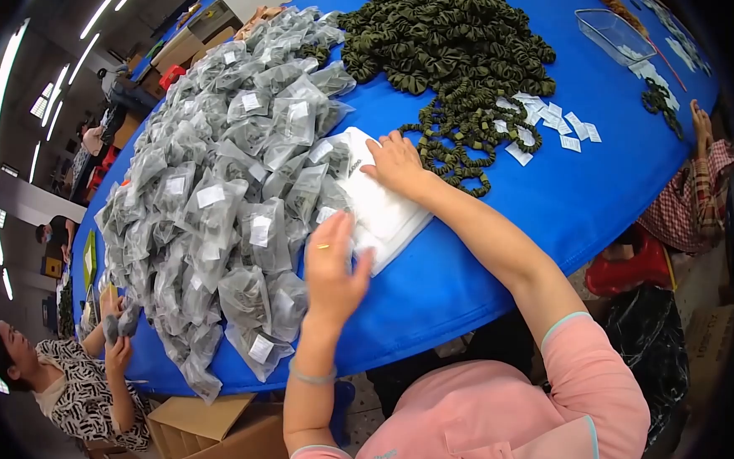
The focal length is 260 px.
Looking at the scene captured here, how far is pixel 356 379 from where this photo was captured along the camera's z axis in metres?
1.075

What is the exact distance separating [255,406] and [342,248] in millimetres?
849

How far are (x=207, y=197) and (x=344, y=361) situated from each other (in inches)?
14.48

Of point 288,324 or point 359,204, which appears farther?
point 359,204

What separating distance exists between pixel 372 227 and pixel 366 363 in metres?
0.237

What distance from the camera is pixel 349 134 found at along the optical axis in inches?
19.28

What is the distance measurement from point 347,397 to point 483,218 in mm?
1144

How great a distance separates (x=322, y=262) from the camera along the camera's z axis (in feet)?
1.010

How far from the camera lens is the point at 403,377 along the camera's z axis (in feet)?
1.725

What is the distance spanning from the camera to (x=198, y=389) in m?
0.424

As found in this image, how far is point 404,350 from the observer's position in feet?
1.246

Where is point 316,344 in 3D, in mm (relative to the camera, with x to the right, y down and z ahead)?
(-65, 153, 312)

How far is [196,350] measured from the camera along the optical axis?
433 mm

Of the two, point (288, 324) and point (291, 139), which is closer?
point (288, 324)

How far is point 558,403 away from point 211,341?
606mm

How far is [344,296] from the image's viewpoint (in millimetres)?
308

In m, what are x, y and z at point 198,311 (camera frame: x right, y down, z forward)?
(-0.317, 0.157, 0.390)

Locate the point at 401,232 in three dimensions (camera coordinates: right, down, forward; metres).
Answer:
(0.058, 0.006, 0.425)

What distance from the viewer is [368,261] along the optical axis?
1.078 feet

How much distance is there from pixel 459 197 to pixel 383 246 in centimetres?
15.5

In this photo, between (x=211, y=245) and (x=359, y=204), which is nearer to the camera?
(x=211, y=245)
